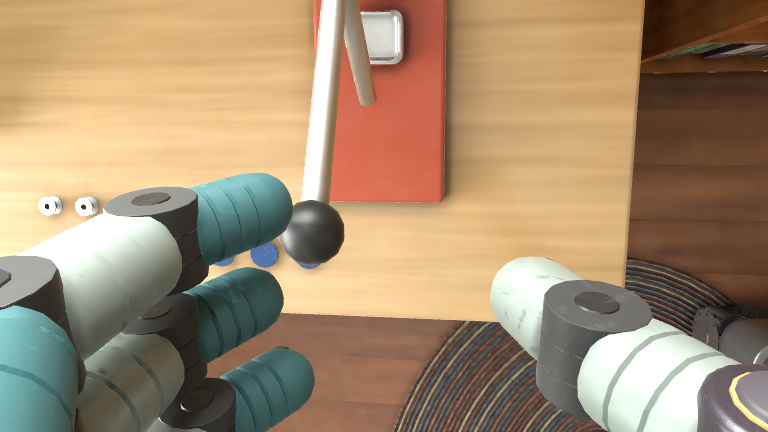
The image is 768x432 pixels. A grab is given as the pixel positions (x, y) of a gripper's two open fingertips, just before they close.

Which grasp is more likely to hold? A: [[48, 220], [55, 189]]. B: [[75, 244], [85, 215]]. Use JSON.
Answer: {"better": "A", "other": "misses"}

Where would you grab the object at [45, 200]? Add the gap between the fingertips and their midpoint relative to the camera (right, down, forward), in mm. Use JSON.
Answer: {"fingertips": [[48, 187], [58, 222]], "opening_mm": 41, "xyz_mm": [-378, -12, 608]}

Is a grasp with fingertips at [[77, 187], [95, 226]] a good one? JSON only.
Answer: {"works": true}

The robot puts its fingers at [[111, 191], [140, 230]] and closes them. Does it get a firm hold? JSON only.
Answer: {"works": false, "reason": "misses"}

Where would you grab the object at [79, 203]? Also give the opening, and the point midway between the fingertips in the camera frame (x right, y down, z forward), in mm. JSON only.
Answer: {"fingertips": [[84, 188], [94, 223]], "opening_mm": 41, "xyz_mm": [-334, -11, 602]}

